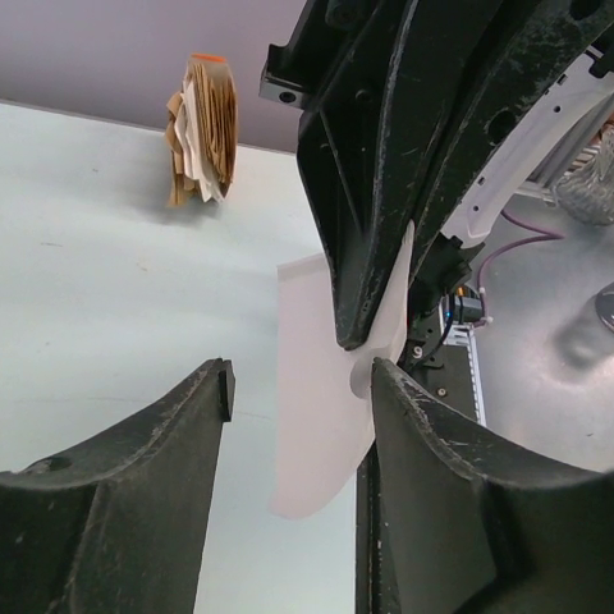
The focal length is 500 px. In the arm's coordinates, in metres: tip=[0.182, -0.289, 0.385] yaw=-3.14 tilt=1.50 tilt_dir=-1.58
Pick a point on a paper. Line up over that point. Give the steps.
Paper: pixel (326, 435)
Where the gripper would land: (240, 565)
Offset right in the picture ≈ 0.018 m
Offset up in the picture ≈ -0.001 m
Picture right, in the arm's axes = (cos(yaw), sin(yaw)) = (cos(-3.14), sin(-3.14)) = (-1.000, -0.002)
Picture up, in the arm's axes = (-sin(yaw), cos(yaw)) = (0.002, -1.000)
Move = offset right × picture right + offset up × picture up = 0.018 × (-1.000, -0.002) + (-0.001) × (0.002, -1.000) = (-0.018, 0.001) m
New position = tip + move = (0.182, -0.289) + (-0.018, 0.001) = (0.164, -0.288) m
Distance to move = √((-0.018)² + 0.001²) = 0.018 m
Lined up already (within 0.02 m)? 0.018 < 0.02, so yes
